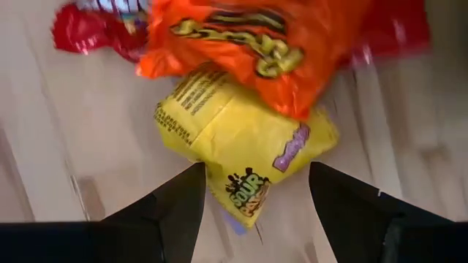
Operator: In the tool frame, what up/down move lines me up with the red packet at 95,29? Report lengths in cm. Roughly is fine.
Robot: up 6
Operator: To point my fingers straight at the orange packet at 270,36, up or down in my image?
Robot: up
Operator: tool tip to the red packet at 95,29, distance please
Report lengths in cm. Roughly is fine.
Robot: 11
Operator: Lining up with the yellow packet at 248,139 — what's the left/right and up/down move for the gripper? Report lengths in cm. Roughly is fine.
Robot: left 1 / up 2
